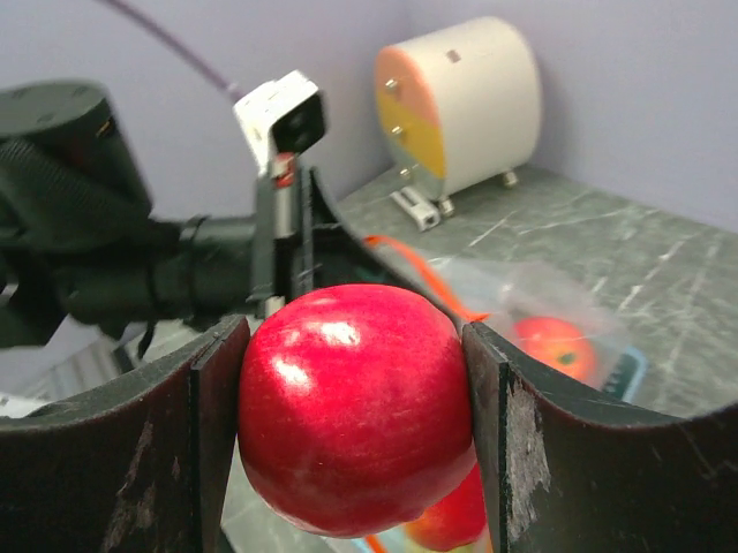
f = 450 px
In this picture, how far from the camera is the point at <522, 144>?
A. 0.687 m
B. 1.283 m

A

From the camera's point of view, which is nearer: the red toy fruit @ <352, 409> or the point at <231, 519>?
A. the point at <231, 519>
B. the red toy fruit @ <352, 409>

B

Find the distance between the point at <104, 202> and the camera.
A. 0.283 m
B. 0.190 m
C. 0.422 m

B

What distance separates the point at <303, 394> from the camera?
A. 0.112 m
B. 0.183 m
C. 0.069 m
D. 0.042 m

A

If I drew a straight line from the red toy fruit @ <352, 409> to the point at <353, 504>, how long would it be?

0.023 m.

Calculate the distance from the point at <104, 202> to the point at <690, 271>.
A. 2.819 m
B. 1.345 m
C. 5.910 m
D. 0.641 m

D

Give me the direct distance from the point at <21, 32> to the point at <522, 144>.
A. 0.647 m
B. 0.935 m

A

